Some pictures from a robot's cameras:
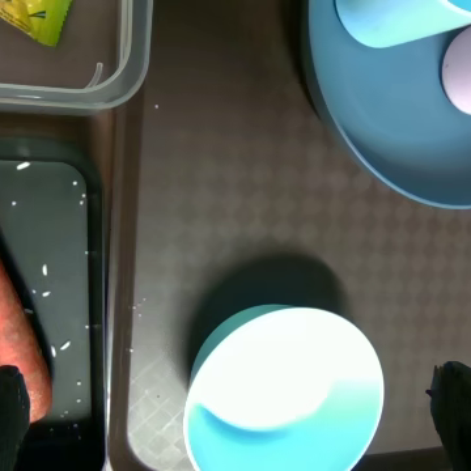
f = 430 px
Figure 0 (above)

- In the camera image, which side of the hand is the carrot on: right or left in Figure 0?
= left
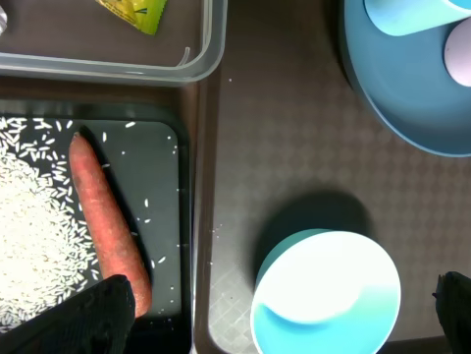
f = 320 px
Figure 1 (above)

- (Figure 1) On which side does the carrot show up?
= left
